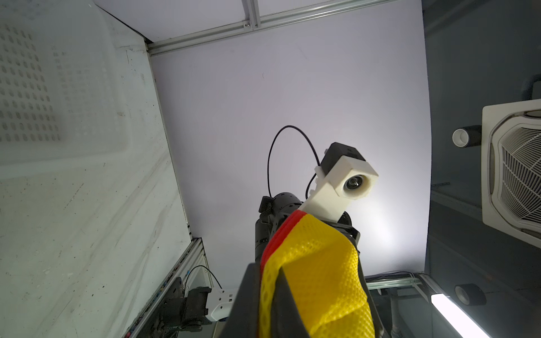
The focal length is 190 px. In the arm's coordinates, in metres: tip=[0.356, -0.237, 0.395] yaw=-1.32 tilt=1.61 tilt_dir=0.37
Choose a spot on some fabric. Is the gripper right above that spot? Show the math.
Fabric: pixel (314, 252)
Where the gripper would land: (266, 274)
Gap right in the image: about 0.002 m
Gap up in the image: about 0.008 m
Image right, in the arm's axes = (cos(yaw), sin(yaw)) = (cos(-1.32), sin(-1.32)) = (0.248, -0.969)
Image up, in the arm's axes = (-sin(yaw), cos(yaw)) = (0.969, 0.248)
Move = gap right * image right + gap up * image up = 0.002 * (0.248, -0.969) + 0.008 * (0.969, 0.248) = (0.008, 0.000) m
New position = tip + move = (0.356, -0.237) + (0.008, 0.000) = (0.364, -0.237) m
Length of the move = sqrt(0.008^2 + 0.000^2) = 0.008 m
Lined up (within 0.02 m)? 0.008 < 0.02, so yes
